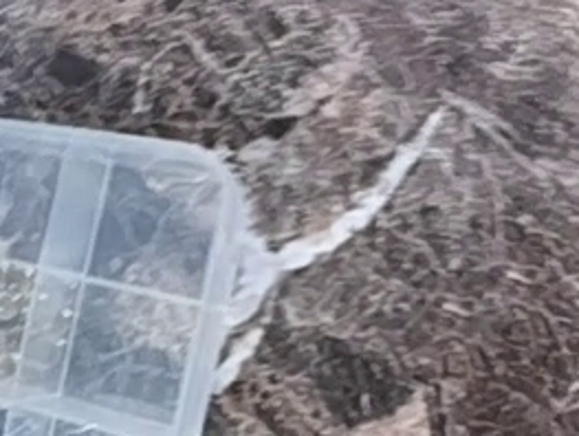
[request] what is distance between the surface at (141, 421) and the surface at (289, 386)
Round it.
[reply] 3 centimeters.
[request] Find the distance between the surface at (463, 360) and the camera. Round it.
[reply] 14 centimeters.
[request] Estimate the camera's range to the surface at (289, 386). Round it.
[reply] 14 centimeters.
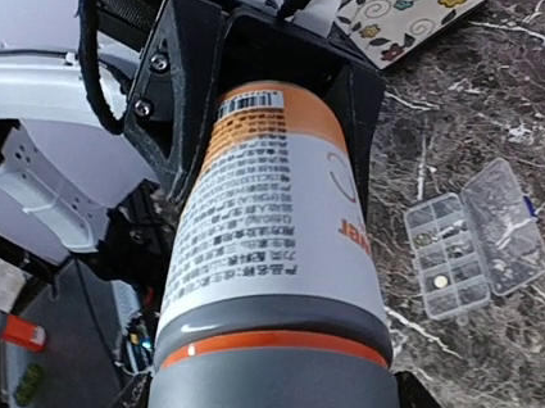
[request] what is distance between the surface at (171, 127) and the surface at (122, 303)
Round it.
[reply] 58 centimeters.
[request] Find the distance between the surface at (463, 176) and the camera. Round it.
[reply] 47 centimeters.
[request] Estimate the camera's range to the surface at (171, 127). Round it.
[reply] 16 centimeters.
